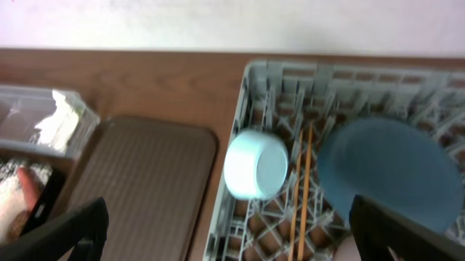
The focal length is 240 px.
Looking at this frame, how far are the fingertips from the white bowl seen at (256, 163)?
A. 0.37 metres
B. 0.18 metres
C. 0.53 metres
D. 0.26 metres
D
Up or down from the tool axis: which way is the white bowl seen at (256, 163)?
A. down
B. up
A
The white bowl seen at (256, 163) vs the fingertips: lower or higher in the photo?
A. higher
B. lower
A
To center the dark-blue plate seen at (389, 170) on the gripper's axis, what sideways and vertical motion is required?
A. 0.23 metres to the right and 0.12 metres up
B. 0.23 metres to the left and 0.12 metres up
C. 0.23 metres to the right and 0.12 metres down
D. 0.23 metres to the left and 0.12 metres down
C
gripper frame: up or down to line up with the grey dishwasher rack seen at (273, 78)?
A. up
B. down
B
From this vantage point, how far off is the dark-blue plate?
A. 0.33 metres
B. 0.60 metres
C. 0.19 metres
A
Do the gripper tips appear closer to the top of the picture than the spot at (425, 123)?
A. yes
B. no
B
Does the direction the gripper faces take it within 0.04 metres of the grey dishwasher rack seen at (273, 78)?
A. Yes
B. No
B
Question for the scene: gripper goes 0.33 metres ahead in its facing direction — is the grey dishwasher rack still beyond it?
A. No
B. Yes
B
